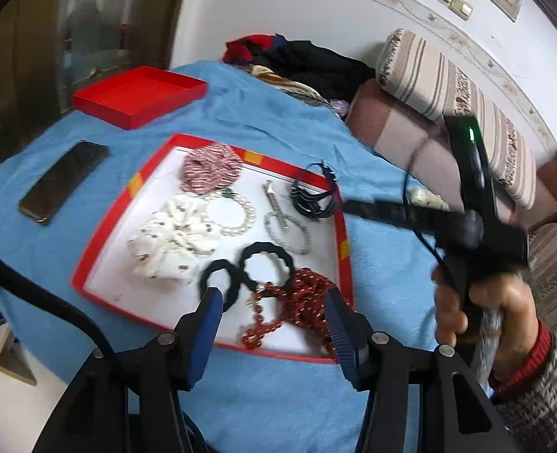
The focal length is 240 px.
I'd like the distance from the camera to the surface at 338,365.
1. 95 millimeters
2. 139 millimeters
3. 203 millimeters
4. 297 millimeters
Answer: 3. 203 millimeters
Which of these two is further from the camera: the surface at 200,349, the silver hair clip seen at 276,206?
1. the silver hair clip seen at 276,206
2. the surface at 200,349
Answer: 1. the silver hair clip seen at 276,206
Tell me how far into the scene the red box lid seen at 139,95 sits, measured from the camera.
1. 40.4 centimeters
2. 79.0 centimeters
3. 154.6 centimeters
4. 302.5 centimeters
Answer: 1. 40.4 centimeters
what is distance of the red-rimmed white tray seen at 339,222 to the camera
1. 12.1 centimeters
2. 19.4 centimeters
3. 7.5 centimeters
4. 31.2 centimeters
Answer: 4. 31.2 centimeters
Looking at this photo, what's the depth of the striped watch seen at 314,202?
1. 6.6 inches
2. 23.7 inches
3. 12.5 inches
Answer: 3. 12.5 inches
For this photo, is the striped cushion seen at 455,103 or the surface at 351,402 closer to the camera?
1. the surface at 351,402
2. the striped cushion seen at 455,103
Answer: 1. the surface at 351,402
